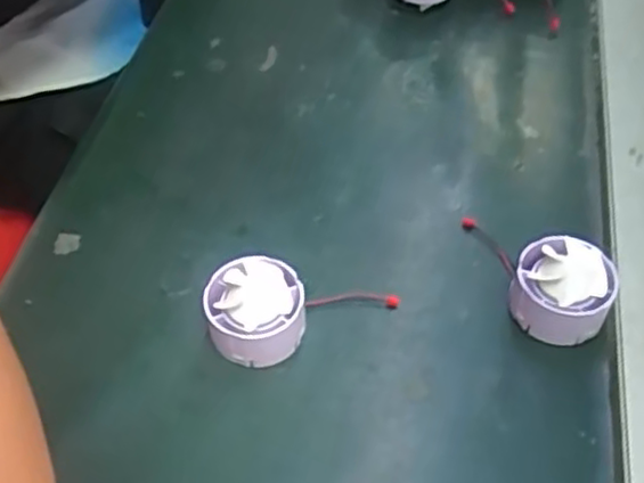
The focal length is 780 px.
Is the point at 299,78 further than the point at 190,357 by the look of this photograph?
Yes

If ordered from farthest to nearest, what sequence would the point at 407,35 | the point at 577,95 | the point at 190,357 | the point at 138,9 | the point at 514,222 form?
the point at 138,9
the point at 407,35
the point at 577,95
the point at 514,222
the point at 190,357

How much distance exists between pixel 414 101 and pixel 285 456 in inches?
9.49

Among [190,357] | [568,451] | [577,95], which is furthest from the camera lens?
[577,95]

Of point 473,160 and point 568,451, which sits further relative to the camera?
point 473,160

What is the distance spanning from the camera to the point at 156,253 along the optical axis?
40.9 centimetres

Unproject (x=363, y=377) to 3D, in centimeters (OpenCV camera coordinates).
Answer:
(1.9, 6.4, 36.4)

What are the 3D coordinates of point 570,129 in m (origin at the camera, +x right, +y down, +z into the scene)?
(0.147, -0.067, 0.459)

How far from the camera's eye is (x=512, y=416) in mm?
351

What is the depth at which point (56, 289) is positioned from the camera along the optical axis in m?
0.396

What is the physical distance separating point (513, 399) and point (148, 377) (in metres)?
0.170

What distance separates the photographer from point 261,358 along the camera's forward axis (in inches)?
14.22

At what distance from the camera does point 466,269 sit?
40.2 centimetres

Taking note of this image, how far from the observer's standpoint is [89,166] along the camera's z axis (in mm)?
451

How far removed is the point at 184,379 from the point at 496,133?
239 mm

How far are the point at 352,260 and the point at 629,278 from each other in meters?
0.144

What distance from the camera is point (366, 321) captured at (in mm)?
385

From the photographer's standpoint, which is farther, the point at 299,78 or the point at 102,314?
the point at 299,78

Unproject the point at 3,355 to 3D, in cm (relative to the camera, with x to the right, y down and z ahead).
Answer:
(-13.0, 4.7, 31.8)

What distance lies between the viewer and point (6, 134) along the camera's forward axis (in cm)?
63.3

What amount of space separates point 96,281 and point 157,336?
0.162 feet

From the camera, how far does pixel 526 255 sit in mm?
373
